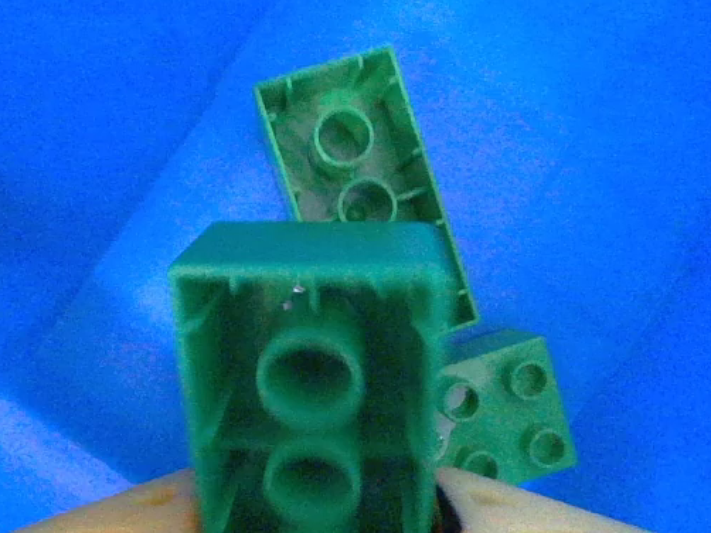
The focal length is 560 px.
Am I, at my fingertips, closer than 6.2 cm to the green brick at pixel column 313, row 372? (Y/N) Y.
